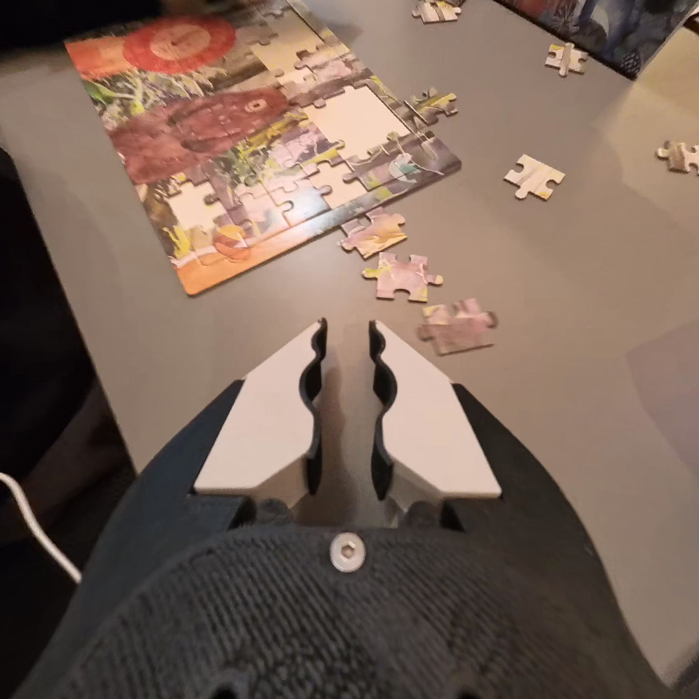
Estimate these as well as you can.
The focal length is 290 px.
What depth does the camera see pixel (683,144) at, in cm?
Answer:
The depth is 22.7 centimeters.
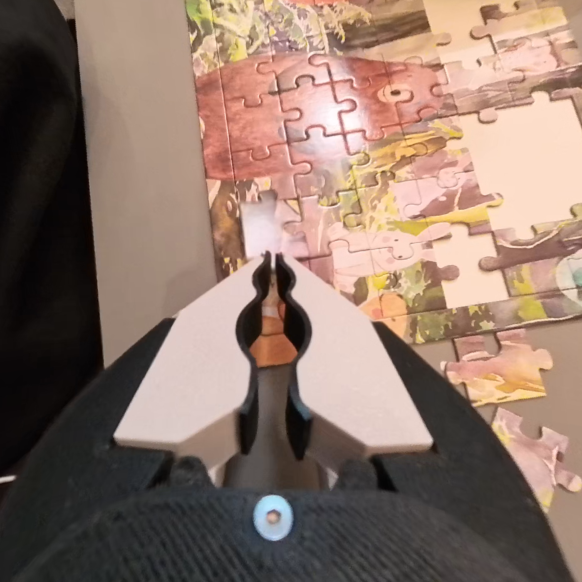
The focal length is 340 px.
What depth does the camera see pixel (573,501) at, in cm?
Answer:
The depth is 15.2 centimeters.
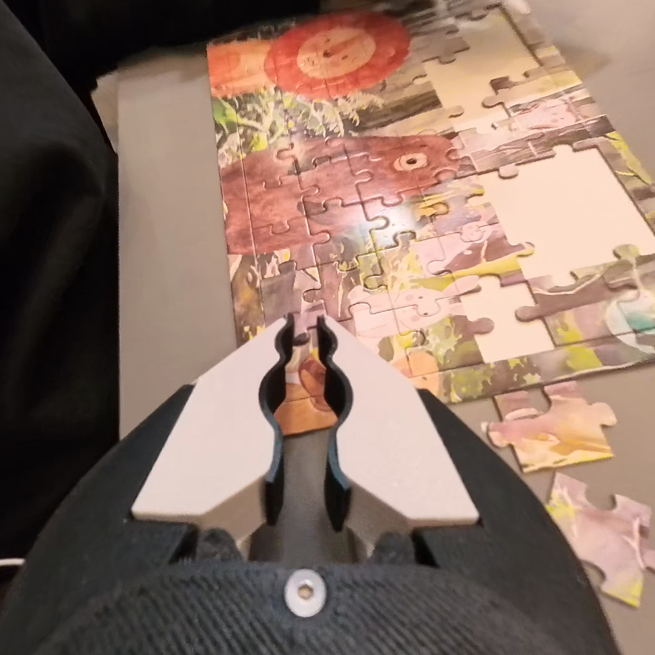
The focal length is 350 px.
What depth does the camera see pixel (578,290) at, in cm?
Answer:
The depth is 16.8 centimeters.
